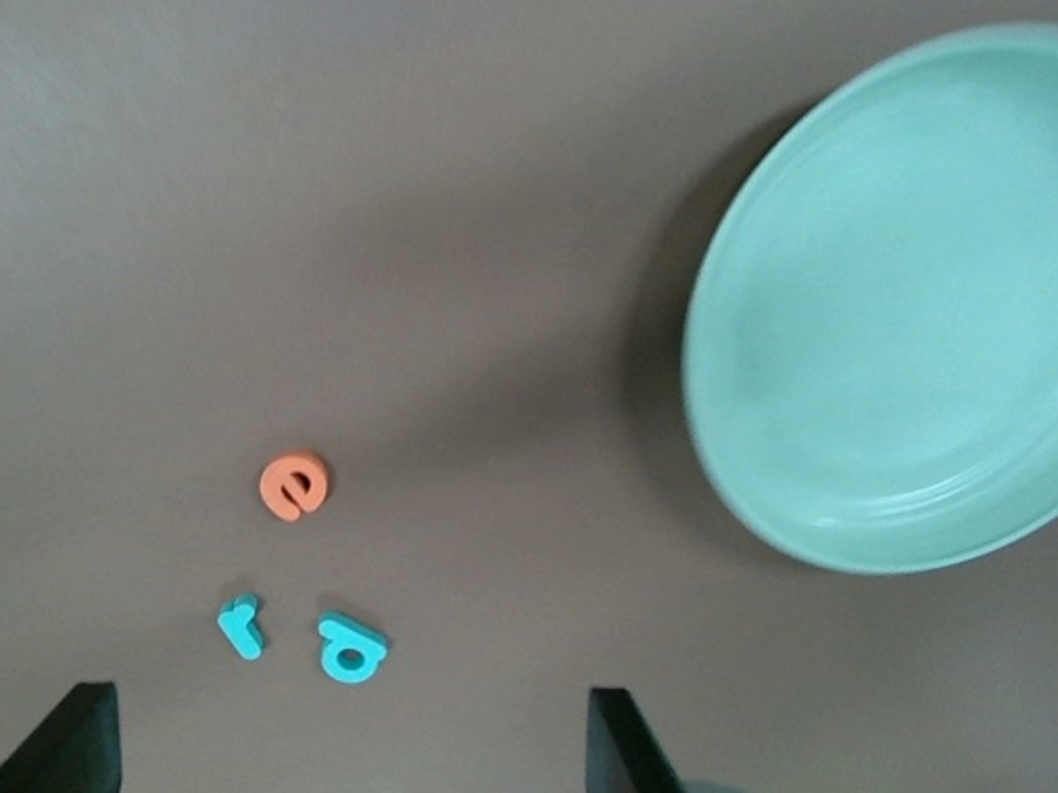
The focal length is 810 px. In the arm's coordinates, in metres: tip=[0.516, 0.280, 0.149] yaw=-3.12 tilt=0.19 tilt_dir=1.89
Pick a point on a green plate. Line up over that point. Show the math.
Green plate: at (912, 303)
Where the gripper would land: (358, 444)
Gap right in the picture: about 0.215 m
Gap up in the picture: about 0.053 m
Picture right, in the arm's axes = (cos(yaw), sin(yaw)) = (cos(-3.12), sin(-3.12)) = (-1.000, -0.022)
Picture up, in the arm's axes = (-sin(yaw), cos(yaw)) = (0.022, -1.000)
Move = gap right * picture right + gap up * picture up = 0.215 * (-1.000, -0.022) + 0.053 * (0.022, -1.000) = (-0.214, -0.058) m
New position = tip + move = (0.516, 0.280) + (-0.214, -0.058) = (0.302, 0.222) m
Length of the move = sqrt((-0.214)^2 + (-0.058)^2) = 0.222 m
Lined up before the move (within 0.02 m)? 0.222 >= 0.02, so no
